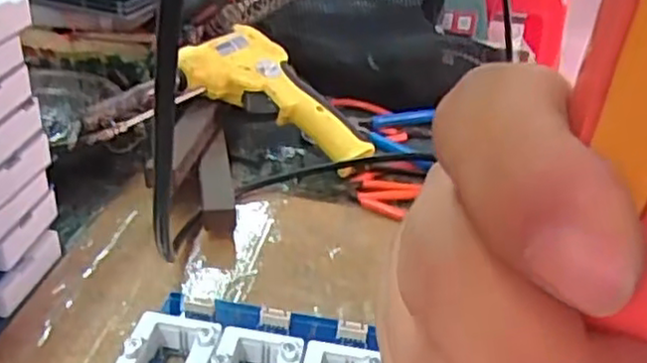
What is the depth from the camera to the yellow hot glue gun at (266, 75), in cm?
53.0
